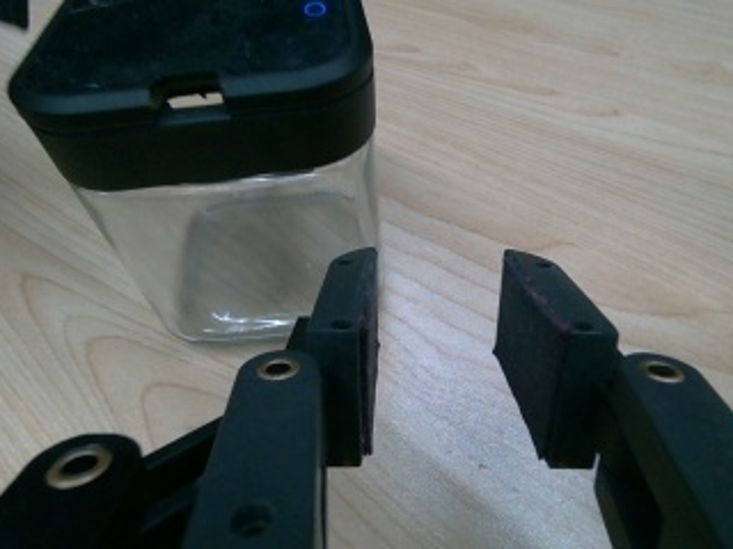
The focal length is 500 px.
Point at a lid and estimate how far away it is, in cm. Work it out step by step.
Position in the image: (271, 56)
Opposite edges: (10, 94), (372, 94)
Span in the image = 372 - 10 = 362 px
Real span: about 6.8 cm
Distance from the camera = focal length * real span / span in the image = 500 * 6.8 / 362 = 9.4 cm
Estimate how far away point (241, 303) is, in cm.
13.9
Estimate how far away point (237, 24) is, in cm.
10.4
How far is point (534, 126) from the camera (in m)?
0.232
